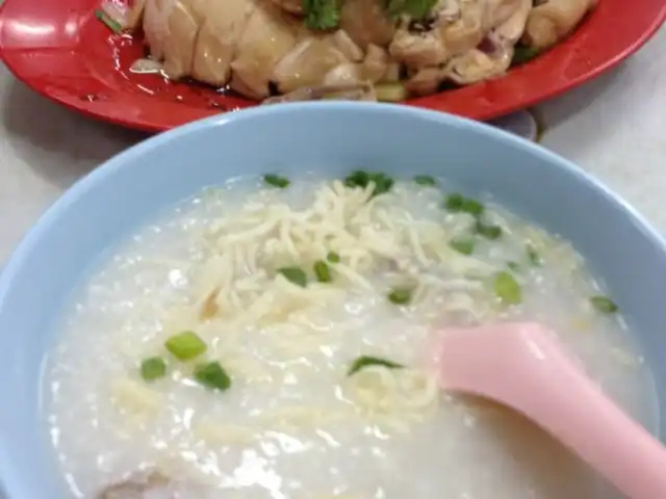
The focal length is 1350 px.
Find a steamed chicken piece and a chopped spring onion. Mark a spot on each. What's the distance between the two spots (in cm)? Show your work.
Steamed chicken piece: at (308, 63), depth: about 46.8 cm
Chopped spring onion: at (372, 362), depth: about 35.4 cm
Offset across the image: about 9.6 cm
Depth offset = 46.8 - 35.4 = 11.4 cm
Total distance = sqrt(offset across the image^2 + depth offset^2) = sqrt(9.6^2 + 11.4^2) = 14.9 cm
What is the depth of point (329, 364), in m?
0.35
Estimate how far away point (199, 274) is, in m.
0.37
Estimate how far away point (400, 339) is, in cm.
36.2
